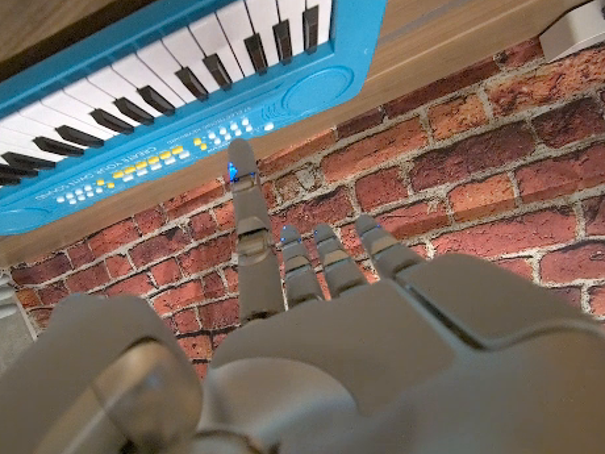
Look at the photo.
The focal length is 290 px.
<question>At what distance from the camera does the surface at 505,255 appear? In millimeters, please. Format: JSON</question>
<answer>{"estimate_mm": 535}</answer>
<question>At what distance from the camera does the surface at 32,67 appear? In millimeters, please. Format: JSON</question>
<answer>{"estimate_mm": 158}</answer>
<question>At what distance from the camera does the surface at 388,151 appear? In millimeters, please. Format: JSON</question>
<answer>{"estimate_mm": 576}</answer>
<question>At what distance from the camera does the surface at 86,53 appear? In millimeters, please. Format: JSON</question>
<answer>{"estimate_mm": 156}</answer>
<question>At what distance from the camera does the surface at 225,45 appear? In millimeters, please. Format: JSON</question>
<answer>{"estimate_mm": 180}</answer>
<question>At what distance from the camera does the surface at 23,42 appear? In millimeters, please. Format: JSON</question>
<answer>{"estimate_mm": 154}</answer>
